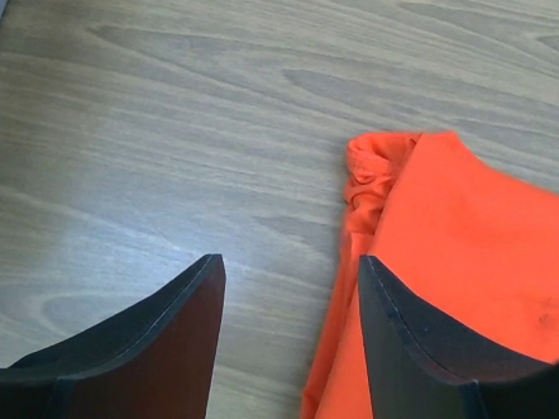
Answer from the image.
<question>Does the end effector have to travel left to line up with the orange cloth at (553, 276)? Reply YES or NO.</question>
<answer>NO.</answer>
<question>What's the range from the camera to the orange cloth at (553, 276) (millimetres)?</question>
<answer>Approximately 269 mm.</answer>
